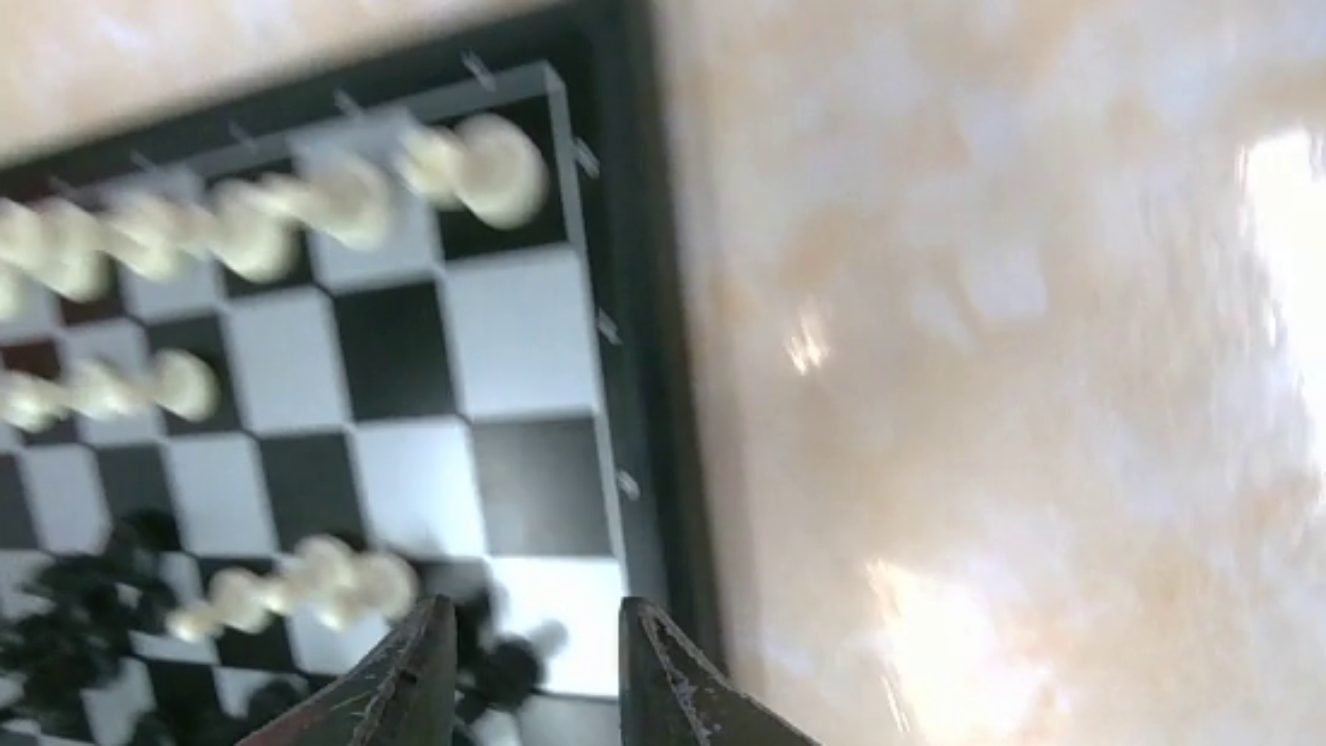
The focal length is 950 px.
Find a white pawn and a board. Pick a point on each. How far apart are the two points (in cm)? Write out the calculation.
White pawn: pixel (237, 595), depth ~ 24.7 cm
Board: pixel (456, 398), depth ~ 20.3 cm
Difference across the image ~ 7.8 cm
Depth difference = 24.7 - 20.3 = 4.4 cm
Distance = sqrt(difference across the image**2 + depth difference**2) = sqrt(7.8**2 + 4.4**2) = 9.0 cm
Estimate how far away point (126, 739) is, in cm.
27.9
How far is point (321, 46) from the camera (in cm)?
21.4
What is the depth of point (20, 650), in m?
0.286
